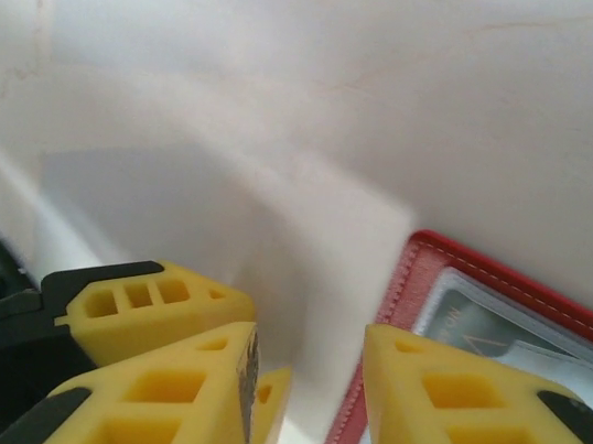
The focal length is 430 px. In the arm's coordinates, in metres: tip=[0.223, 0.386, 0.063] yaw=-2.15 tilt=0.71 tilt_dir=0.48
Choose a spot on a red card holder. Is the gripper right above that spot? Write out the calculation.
Red card holder: pixel (431, 252)
Spot straight below the gripper: (408, 278)
Offset right in the picture ≈ 0.007 m
Offset up in the picture ≈ 0.009 m
Picture right, in the arm's axes = (cos(yaw), sin(yaw)) = (cos(-2.15), sin(-2.15)) = (-0.547, -0.837)
Picture up, in the arm's axes = (-sin(yaw), cos(yaw)) = (0.837, -0.547)
Move = offset right × picture right + offset up × picture up = 0.007 × (-0.547, -0.837) + 0.009 × (0.837, -0.547) = (0.004, -0.011) m
Target = tip + move = (0.223, 0.386) + (0.004, -0.011) = (0.227, 0.375) m
Distance to move = √(0.004² + (-0.011)²) = 0.012 m
Lined up (within 0.02 m)? 0.012 < 0.02, so yes
